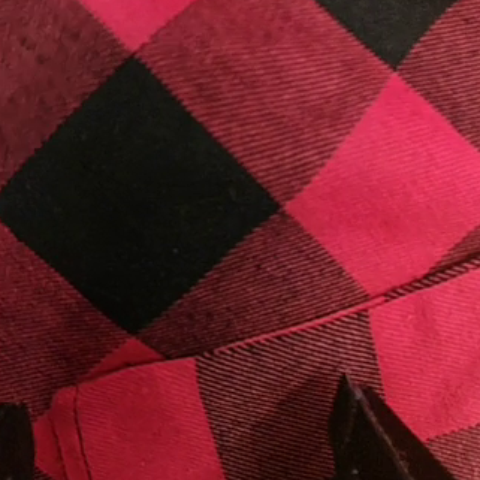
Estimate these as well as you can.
1. Estimate the sideways and vertical offset of the plaid shirt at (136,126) from the gripper's line of sight. Answer in inches. No need to be exact. Say it as you would aloud.
Left by zero inches and up by two inches
